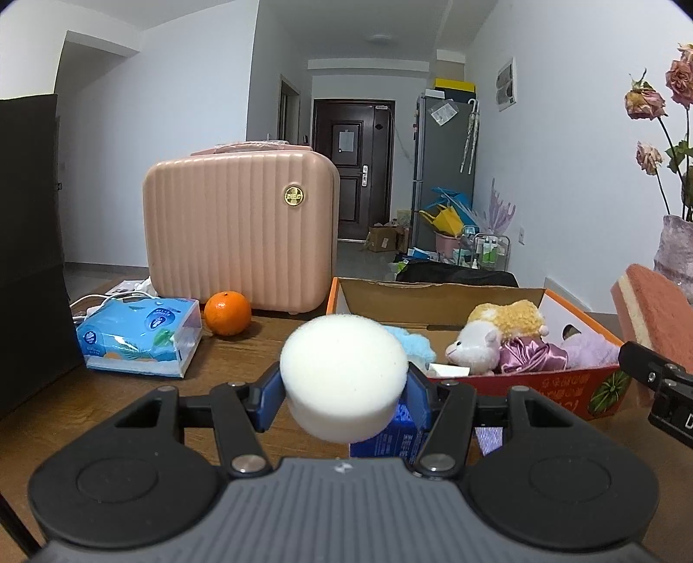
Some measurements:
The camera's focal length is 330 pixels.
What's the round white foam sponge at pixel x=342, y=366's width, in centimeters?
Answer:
Maybe 4.9 centimeters.
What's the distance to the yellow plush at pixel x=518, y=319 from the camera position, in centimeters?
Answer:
34.6 centimeters.
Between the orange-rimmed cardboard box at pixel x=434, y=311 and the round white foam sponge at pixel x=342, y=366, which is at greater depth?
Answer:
The orange-rimmed cardboard box is more distant.
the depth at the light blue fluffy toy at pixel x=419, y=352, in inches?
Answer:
13.0 inches or so.
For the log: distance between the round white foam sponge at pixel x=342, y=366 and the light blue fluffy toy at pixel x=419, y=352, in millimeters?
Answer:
approx 222 millimeters
